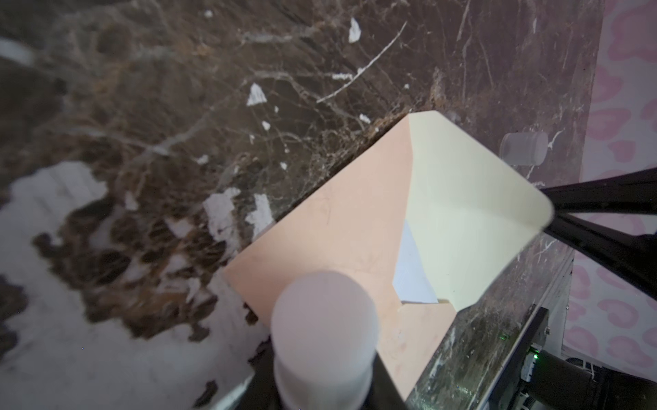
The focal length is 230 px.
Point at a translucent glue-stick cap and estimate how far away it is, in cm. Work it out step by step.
Position in the image: (524, 149)
Edge pixels: (523, 132), (524, 165)
Apparent size = sqrt((524 - 523)^2 + (165 - 132)^2) = 33 px
Actual size: about 2.6 cm
Distance = focal length * actual size / apparent size = 230 * 2.6 / 33 = 18.1 cm
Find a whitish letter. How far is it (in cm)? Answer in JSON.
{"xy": [412, 277], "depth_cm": 14.3}
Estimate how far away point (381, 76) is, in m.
0.11
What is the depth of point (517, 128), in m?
0.21
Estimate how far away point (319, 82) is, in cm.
9.0
